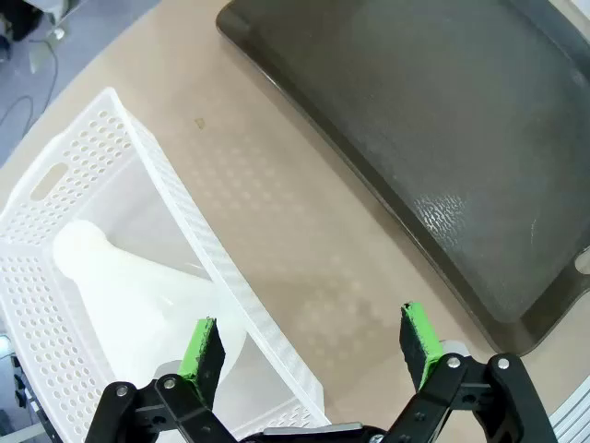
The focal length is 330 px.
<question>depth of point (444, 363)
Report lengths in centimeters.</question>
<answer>9.2cm</answer>
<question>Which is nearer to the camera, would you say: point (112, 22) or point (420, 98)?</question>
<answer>point (420, 98)</answer>
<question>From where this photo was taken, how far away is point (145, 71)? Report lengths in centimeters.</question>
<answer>29.8cm</answer>
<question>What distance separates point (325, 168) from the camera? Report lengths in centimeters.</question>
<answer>25.7cm</answer>
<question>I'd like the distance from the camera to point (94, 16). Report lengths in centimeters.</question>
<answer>143.7cm</answer>
